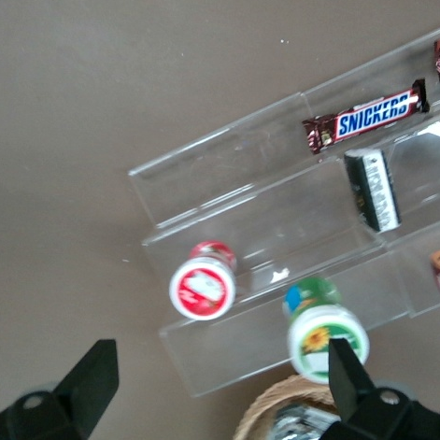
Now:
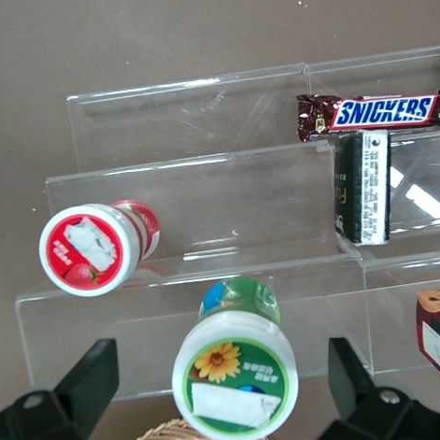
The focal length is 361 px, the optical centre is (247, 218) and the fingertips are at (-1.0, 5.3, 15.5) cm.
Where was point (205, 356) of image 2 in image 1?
[307, 338]
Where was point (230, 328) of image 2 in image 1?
[316, 319]
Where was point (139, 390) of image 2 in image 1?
[258, 368]
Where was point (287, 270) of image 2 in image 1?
[335, 265]
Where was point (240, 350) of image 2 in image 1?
[327, 330]
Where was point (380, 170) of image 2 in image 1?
[382, 178]
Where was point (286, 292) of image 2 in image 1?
[339, 279]
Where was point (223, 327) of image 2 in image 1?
[312, 320]
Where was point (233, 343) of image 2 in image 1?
[321, 327]
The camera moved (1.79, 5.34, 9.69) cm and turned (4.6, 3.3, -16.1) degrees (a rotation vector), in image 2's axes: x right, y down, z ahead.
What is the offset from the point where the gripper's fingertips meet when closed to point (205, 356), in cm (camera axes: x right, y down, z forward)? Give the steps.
Match in image 1: (307, 338)
Lens distortion: small
Corrected for the turn = (307, 338) rotated by (-4.6, -3.3, 16.1) degrees = (247, 380)
Parallax in x = 247 − 205 = 42 px
Pixels from centre = 247 − 247 = 0 px
Depth = (focal length × move right − pixels from centre × move ahead) ÷ parallax = (361 × 1.79 − 0 × 9.69) ÷ 42 = (646.19 − 0) ÷ 42 = 646.19 ÷ 42 = 15.4 cm
Right of the camera = (x − centre x) × depth ÷ focal length = (205 − 247) × 15.4 ÷ 361 = -1.8 cm
Down from the camera = (y − centre y) × depth ÷ focal length = (356 − 218) × 15.4 ÷ 361 = 5.9 cm
From the fingertips = (right, down, depth) − fingertips = (-1.8, 5.9, 15.4) − (-1.0, 5.3, 15.5) = (-0.8, 0.6, -0.1) cm
Between the fingers? yes
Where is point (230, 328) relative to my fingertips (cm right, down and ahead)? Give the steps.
Match in image 1: (316, 319)
Lens distortion: small
Corrected for the turn = (316, 319) rotated by (-4.6, -3.3, 16.1) degrees = (261, 363)
Parallax in y = 363 − 328 = 35 px
Pixels from centre = 363 − 218 = 145 px
Depth = (focal length × move down − pixels from centre × move ahead) ÷ parallax = (361 × 5.34 − 145 × 9.69) ÷ 35 = (1927.74 − 1405.05) ÷ 35 = 522.69 ÷ 35 = 14.9 cm
Right of the camera = (x − centre x) × depth ÷ focal length = (230 − 247) × 14.9 ÷ 361 = -0.7 cm
Down from the camera = (y − centre y) × depth ÷ focal length = (328 − 218) × 14.9 ÷ 361 = 4.5 cm
From the fingertips = (right, down, depth) − fingertips = (-0.7, 4.5, 14.9) − (-1.0, 5.3, 15.5) = (0.3, -0.8, -0.6) cm
Between the fingers? yes
